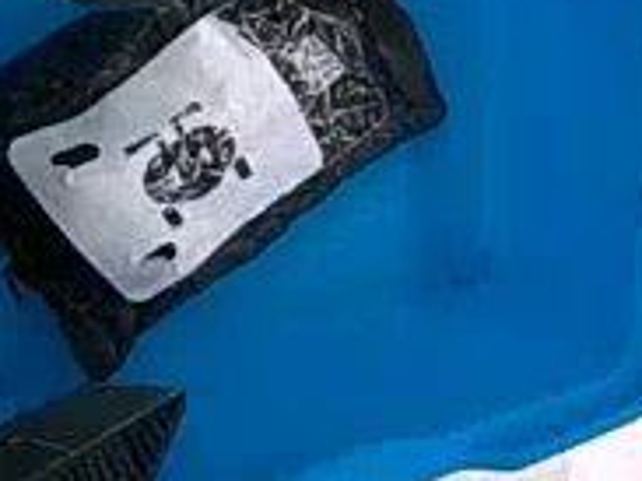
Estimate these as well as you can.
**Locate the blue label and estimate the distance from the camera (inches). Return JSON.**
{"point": null, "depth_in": null}

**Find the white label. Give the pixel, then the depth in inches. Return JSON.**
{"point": [219, 156], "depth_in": 8.9}

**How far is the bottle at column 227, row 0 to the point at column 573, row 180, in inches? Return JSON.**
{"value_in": null}

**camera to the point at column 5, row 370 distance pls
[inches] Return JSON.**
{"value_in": 9.5}

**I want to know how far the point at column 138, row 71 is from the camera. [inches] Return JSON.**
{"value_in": 8.5}

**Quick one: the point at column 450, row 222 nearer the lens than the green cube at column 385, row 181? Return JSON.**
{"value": null}

